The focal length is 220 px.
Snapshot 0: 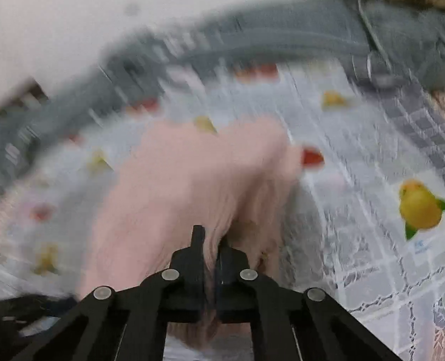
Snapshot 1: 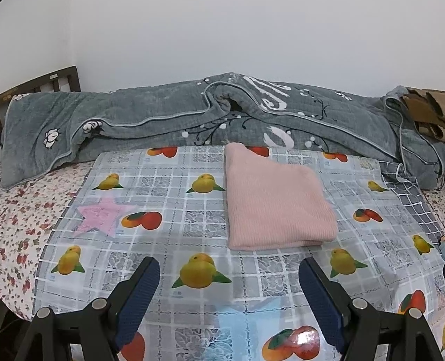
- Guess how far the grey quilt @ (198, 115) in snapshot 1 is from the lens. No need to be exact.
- 61 cm
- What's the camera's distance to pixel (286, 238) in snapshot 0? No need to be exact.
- 17 cm
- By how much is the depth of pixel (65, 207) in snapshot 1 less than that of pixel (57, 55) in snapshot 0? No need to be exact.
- 34 cm
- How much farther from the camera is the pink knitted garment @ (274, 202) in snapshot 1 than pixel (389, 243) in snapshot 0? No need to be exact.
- 25 cm
